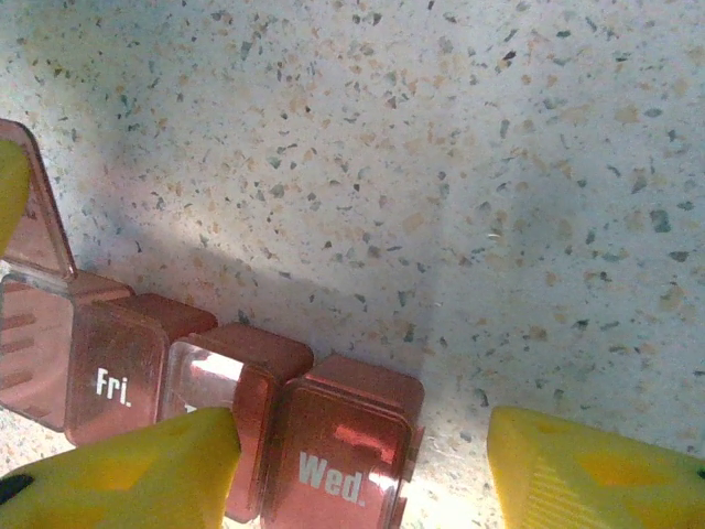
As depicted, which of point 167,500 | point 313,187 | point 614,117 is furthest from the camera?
point 313,187

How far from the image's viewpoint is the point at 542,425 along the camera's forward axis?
7.9 cm

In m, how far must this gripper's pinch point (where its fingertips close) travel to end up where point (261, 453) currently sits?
0.02

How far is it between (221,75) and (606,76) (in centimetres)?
8.8

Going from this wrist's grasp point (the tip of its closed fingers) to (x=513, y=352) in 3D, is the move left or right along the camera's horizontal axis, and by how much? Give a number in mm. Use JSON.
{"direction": "right", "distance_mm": 34}

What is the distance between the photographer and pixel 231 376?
0.309 feet

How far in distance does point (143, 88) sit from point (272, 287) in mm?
66

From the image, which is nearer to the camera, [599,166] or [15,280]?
[599,166]

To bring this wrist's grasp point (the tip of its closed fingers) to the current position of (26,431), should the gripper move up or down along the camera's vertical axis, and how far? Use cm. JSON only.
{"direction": "down", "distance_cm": 2.2}

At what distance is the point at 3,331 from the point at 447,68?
129 millimetres

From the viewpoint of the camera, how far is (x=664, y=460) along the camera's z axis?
66 mm

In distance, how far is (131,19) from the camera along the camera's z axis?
4.57 inches

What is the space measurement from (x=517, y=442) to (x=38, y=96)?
0.16 meters

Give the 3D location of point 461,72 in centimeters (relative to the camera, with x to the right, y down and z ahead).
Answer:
(2.3, -4.2, 9.2)

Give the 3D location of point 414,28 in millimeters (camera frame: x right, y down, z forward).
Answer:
(13, -53, 94)

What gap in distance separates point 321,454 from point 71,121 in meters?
0.12

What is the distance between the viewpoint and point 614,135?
0.279 feet

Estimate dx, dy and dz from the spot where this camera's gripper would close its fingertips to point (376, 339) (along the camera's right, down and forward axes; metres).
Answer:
(0.004, -0.017, 0.012)

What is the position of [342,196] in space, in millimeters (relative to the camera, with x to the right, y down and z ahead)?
(-3, -17, 104)

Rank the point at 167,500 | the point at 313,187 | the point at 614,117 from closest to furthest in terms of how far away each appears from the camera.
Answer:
the point at 167,500, the point at 614,117, the point at 313,187

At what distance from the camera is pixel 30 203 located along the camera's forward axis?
8.9 centimetres

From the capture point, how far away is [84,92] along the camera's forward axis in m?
0.12

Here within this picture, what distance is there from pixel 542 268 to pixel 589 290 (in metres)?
0.01

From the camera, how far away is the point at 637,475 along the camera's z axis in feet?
0.22

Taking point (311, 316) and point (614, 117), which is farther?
point (311, 316)

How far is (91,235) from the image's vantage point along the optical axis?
129mm

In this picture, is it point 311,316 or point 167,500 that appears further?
point 311,316
